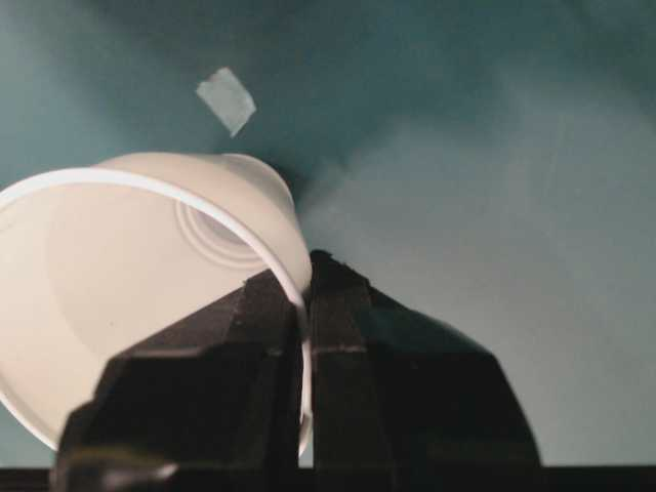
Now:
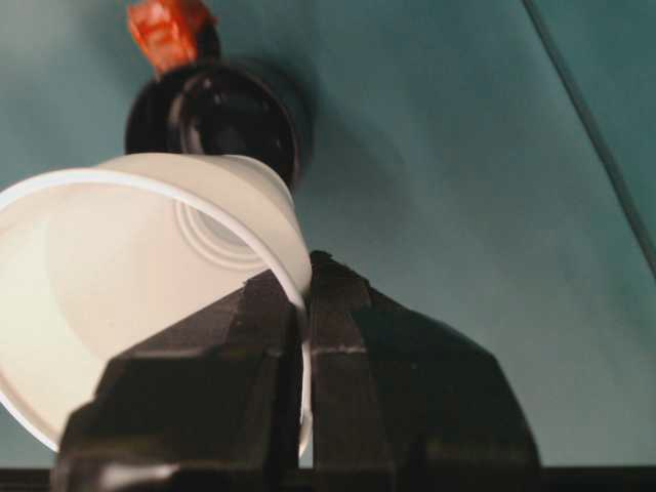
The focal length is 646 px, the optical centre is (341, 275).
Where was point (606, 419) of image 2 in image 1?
out of view
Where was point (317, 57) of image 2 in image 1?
out of view
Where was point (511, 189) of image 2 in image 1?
out of view
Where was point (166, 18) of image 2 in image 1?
out of view
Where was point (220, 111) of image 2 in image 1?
out of view
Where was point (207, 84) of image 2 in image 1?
out of view
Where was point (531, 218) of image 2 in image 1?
out of view
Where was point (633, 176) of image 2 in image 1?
out of view
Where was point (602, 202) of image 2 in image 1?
out of view
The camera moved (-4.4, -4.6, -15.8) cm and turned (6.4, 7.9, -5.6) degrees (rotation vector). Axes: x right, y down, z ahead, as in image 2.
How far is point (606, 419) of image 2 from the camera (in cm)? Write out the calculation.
Same point in image 1: out of view, so can't triangulate
Depth: about 35.5 cm
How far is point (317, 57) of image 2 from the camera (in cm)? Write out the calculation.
Same point in image 1: out of view, so can't triangulate
Depth: about 30.3 cm
